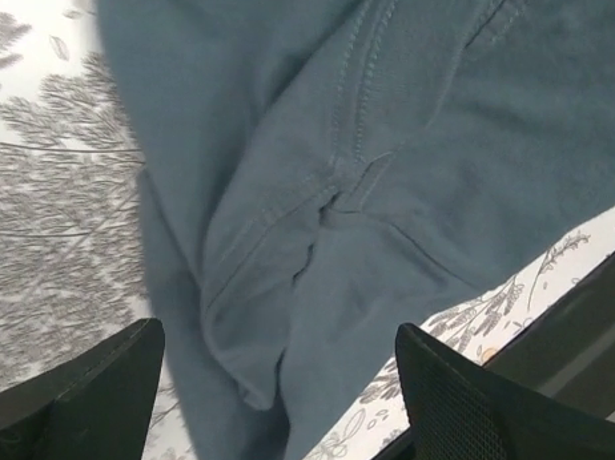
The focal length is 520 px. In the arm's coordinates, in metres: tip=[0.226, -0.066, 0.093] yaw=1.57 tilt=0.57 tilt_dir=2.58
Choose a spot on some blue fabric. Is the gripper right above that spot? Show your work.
Blue fabric: at (374, 125)
Where the gripper would land: (232, 267)
Gap right in the picture ≈ 0.039 m
Gap up in the picture ≈ 0.053 m
Picture right, in the arm's axes = (cos(yaw), sin(yaw)) = (cos(1.57), sin(1.57)) = (0.001, 1.000)
Picture up, in the arm's axes = (-sin(yaw), cos(yaw)) = (-1.000, 0.001)
Move = gap right × picture right + gap up × picture up = 0.039 × (0.001, 1.000) + 0.053 × (-1.000, 0.001) = (-0.053, 0.039) m
Goal = tip + move = (0.226, -0.066) + (-0.053, 0.039) = (0.173, -0.027) m
Distance to move = √((-0.053)² + 0.039²) = 0.066 m
Lined up (within 0.02 m)? 0.066 ≥ 0.02, so no
